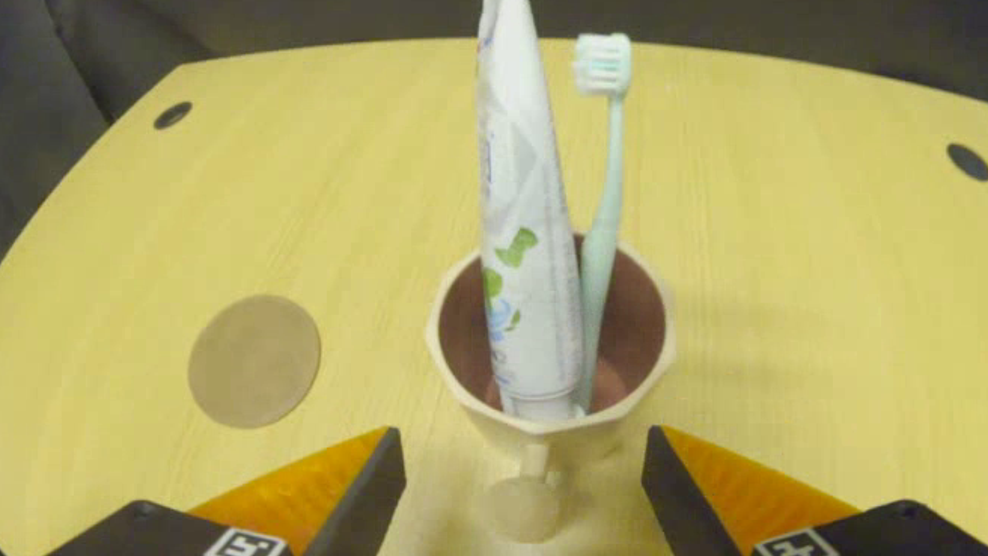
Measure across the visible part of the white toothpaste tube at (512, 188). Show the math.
Real size ≈ 2.2 cm
Edge pixels: (479, 192), (562, 183)
Size in the image = √((562 - 479)² + (192 - 183)²) = 83 px
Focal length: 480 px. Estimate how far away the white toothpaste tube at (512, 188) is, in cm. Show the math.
Depth = focal length · real size / size in the image = 480 · 2.2 / 83 = 12.7 cm
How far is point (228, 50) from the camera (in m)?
0.490
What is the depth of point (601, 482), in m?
0.183
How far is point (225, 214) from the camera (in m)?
0.310
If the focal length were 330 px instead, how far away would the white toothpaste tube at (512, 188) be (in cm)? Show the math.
Depth = focal length · real size / size in the image = 330 · 2.2 / 83 = 8.7 cm
